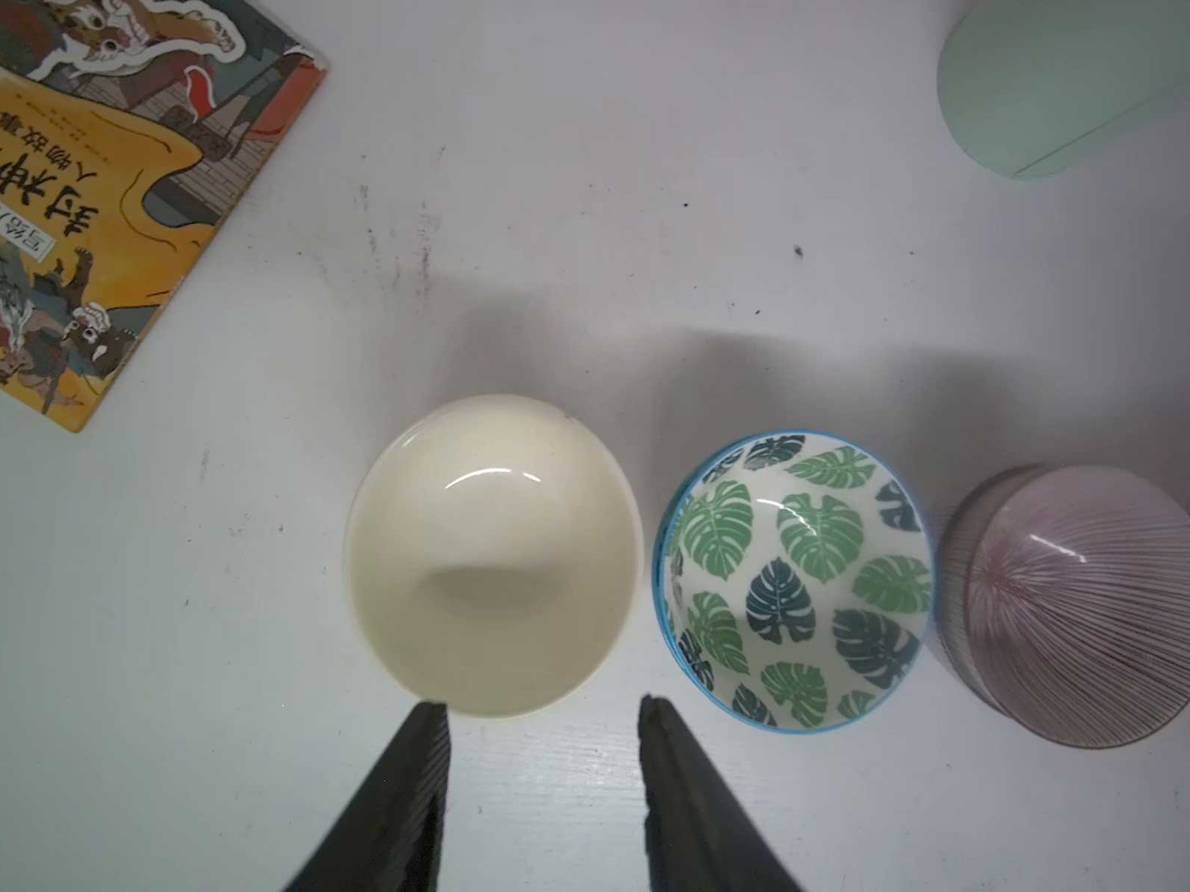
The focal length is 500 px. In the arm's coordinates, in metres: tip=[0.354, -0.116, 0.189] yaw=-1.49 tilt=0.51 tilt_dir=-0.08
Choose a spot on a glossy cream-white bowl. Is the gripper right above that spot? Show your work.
Glossy cream-white bowl: at (492, 525)
Going straight down, the gripper lands at: (517, 549)
Gap right in the picture: about -0.013 m
Gap up in the picture: about 0.017 m
Picture right, in the arm's axes = (cos(yaw), sin(yaw)) = (cos(-1.49), sin(-1.49)) = (0.081, -0.997)
Picture up, in the arm's axes = (-sin(yaw), cos(yaw)) = (0.997, 0.081)
Move = gap right * picture right + gap up * picture up = -0.013 * (0.081, -0.997) + 0.017 * (0.997, 0.081) = (0.016, 0.014) m
Goal = tip + move = (0.354, -0.116) + (0.016, 0.014) = (0.370, -0.102) m
Distance to move = sqrt(0.016^2 + 0.014^2) = 0.021 m
Lined up (within 0.02 m)? 0.021 >= 0.02, so no
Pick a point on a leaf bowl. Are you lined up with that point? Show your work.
Leaf bowl: at (795, 583)
Going straight down, the gripper lands at: (517, 549)
Gap right in the picture: about 0.142 m
Gap up in the picture: about -0.015 m
Picture right, in the arm's axes = (cos(yaw), sin(yaw)) = (cos(-1.49), sin(-1.49)) = (0.081, -0.997)
Picture up, in the arm's axes = (-sin(yaw), cos(yaw)) = (0.997, 0.081)
Move = gap right * picture right + gap up * picture up = 0.142 * (0.081, -0.997) + (-0.015) * (0.997, 0.081) = (-0.003, -0.143) m
Goal = tip + move = (0.354, -0.116) + (-0.003, -0.143) = (0.351, -0.259) m
Distance to move = sqrt((-0.003)^2 + (-0.143)^2) = 0.143 m
Lined up (within 0.02 m)? 0.143 >= 0.02, so no
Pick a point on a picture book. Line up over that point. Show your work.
Picture book: at (61, 137)
Going straight down, the gripper lands at: (517, 549)
Gap right in the picture: about -0.235 m
Gap up in the picture: about 0.204 m
Picture right, in the arm's axes = (cos(yaw), sin(yaw)) = (cos(-1.49), sin(-1.49)) = (0.081, -0.997)
Picture up, in the arm's axes = (-sin(yaw), cos(yaw)) = (0.997, 0.081)
Move = gap right * picture right + gap up * picture up = -0.235 * (0.081, -0.997) + 0.204 * (0.997, 0.081) = (0.184, 0.251) m
Goal = tip + move = (0.354, -0.116) + (0.184, 0.251) = (0.538, 0.135) m
Distance to move = sqrt(0.184^2 + 0.251^2) = 0.311 m
Lined up to begin with (within 0.02 m)? 0.311 >= 0.02, so no
